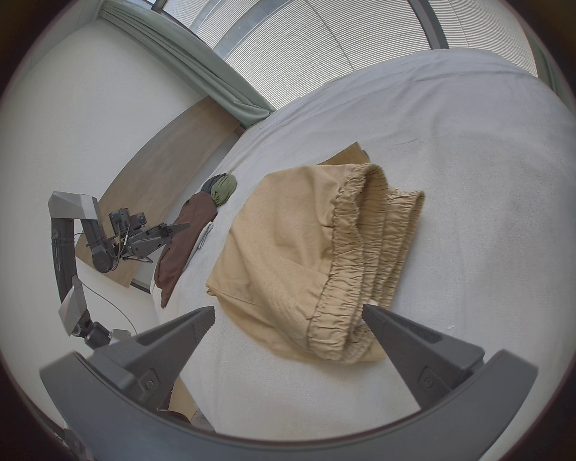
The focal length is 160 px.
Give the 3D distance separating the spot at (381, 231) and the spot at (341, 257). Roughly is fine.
The spot at (381, 231) and the spot at (341, 257) are 4 centimetres apart.
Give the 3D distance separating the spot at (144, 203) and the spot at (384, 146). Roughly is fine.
The spot at (144, 203) and the spot at (384, 146) are 110 centimetres apart.
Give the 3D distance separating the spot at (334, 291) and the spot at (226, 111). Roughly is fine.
The spot at (334, 291) and the spot at (226, 111) are 155 centimetres apart.
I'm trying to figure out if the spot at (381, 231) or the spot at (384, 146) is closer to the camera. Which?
Weighing the spot at (381, 231) against the spot at (384, 146) for camera distance, the nearer is the spot at (381, 231).
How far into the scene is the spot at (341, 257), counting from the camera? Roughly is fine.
The estimated depth of the spot at (341, 257) from the camera is 13 centimetres.
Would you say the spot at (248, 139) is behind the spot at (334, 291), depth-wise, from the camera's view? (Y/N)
Y
